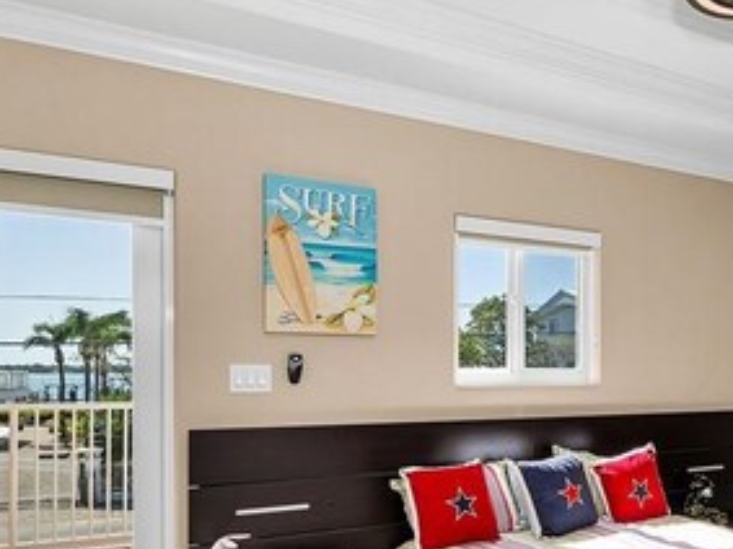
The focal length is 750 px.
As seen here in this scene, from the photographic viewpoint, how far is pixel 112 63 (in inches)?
141

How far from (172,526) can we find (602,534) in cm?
192

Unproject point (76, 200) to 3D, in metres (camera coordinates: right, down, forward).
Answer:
(-1.14, -0.27, 3.45)

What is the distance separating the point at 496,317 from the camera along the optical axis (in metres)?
4.14

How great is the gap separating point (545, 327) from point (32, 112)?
261cm

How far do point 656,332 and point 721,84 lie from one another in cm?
146

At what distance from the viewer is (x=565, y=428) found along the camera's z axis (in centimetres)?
389

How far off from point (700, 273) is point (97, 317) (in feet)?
11.1

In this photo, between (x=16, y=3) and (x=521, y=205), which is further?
(x=521, y=205)

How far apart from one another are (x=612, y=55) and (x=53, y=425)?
10.0 ft

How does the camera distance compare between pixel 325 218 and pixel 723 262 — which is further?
pixel 723 262

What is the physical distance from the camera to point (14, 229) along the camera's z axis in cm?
341

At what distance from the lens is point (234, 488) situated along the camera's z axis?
11.0 feet

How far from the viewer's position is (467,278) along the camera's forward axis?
4107 millimetres

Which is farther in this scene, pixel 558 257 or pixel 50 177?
pixel 558 257

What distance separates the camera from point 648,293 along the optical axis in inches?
171

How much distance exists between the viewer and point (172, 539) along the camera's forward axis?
133 inches

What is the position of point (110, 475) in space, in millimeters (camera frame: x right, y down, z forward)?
(-1089, 900, 3509)

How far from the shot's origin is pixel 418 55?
3510mm

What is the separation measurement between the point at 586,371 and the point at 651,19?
191 cm

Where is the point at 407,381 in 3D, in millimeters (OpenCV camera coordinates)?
(225, 550, 3798)
